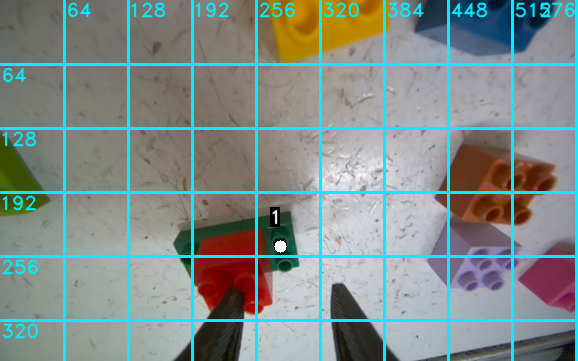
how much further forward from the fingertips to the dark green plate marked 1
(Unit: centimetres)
1.8
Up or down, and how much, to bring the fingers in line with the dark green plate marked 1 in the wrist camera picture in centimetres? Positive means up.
1.1
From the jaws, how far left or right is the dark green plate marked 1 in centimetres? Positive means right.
-0.4
